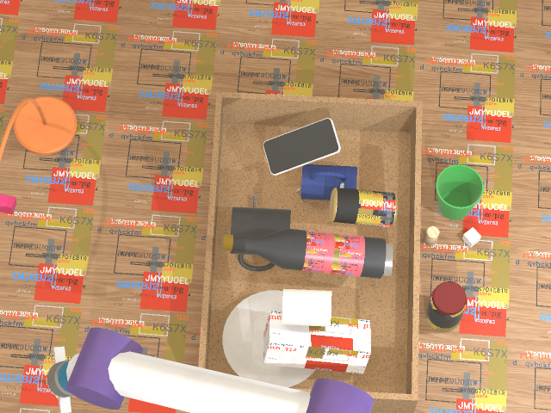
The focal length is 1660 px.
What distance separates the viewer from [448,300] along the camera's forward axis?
3.077 metres

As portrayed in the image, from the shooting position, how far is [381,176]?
328.9 cm

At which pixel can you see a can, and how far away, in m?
(363,207), 3.136 m

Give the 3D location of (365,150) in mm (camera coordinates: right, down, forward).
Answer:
(179, -112, 3310)

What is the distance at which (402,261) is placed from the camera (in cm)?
322.1

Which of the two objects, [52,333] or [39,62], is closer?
[52,333]

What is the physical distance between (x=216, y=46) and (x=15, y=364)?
772 mm

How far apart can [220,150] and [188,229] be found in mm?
172

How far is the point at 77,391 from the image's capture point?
2670 millimetres

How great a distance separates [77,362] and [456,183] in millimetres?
941

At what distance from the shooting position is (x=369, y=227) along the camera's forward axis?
324.8 cm

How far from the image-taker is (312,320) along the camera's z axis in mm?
3018

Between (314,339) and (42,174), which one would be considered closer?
(314,339)

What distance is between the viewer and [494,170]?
330.0 centimetres

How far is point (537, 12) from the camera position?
3436 millimetres

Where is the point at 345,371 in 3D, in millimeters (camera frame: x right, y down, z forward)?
(131, 308, 3102)

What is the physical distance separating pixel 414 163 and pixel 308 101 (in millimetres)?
238

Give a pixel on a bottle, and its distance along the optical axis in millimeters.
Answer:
(315, 251), 3069 millimeters
